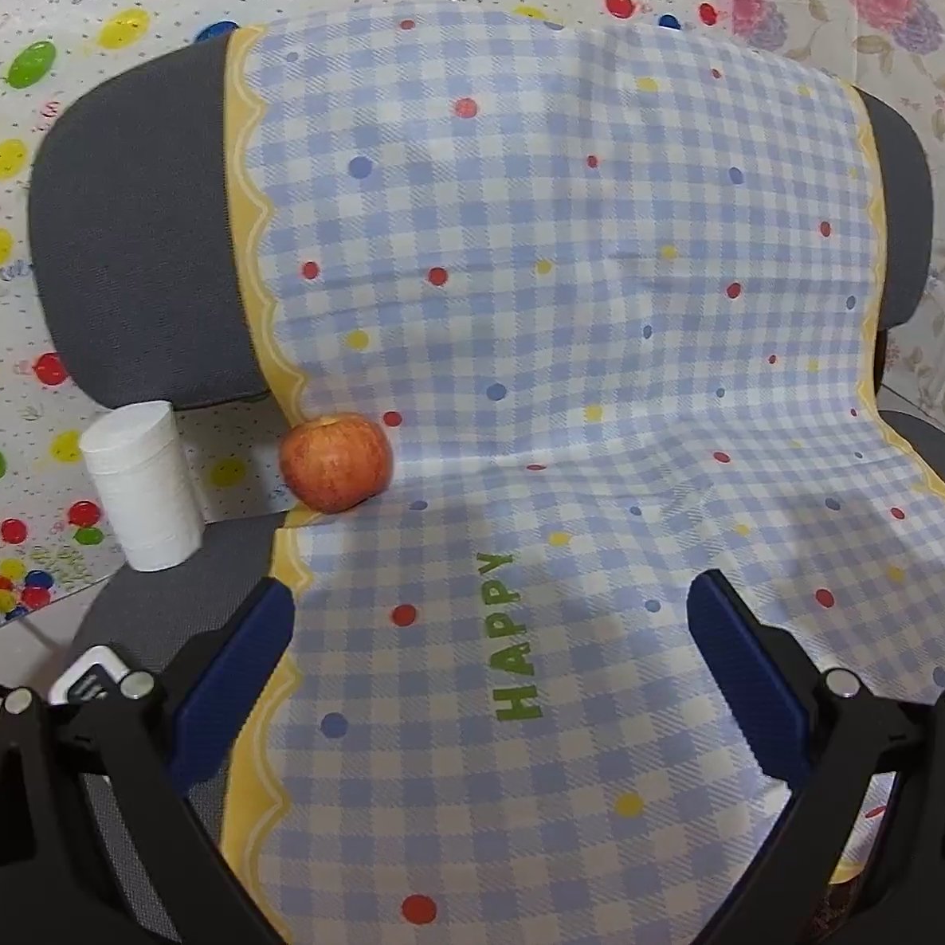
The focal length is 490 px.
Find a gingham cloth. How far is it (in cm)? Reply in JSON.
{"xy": [617, 393], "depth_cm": 39.8}
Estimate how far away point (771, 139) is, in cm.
30.8
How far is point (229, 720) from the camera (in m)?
0.073
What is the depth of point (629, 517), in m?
0.325
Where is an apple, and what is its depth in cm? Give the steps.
Pixel: (333, 460)
Edge pixels: (321, 417), (351, 507)
Size in the image = √((351 - 321)² + (507 - 417)²) = 95 px
Real size ≈ 6.6 cm
Depth = focal length × real size / size in the image = 490 × 6.6 / 95 = 34.0 cm
